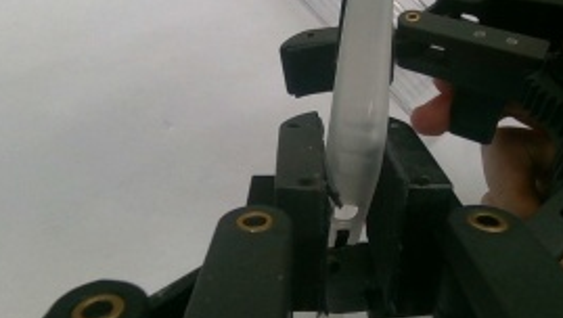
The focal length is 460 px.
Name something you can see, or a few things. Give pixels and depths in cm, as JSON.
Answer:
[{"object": "case", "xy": [363, 74], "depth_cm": 8.0}]

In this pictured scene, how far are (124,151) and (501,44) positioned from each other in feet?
0.63

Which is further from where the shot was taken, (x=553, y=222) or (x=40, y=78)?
(x=40, y=78)

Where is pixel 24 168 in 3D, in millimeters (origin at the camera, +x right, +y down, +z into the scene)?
(-128, 5, 229)

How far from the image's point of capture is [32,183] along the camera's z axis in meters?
0.23

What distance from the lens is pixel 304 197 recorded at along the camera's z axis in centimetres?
8.0

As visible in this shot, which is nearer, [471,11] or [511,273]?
[511,273]

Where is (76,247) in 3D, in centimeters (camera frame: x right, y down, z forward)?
(-9.8, 4.3, 22.1)

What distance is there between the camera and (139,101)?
268mm

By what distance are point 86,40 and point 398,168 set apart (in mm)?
247

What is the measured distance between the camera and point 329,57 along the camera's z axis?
159 mm

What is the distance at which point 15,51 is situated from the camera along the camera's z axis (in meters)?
0.26

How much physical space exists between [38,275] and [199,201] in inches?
3.29

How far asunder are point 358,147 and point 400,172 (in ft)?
0.03

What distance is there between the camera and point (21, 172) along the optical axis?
0.23 metres

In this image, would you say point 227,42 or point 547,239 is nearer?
point 547,239

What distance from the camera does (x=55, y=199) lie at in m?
0.23

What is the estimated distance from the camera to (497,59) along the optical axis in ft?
0.46
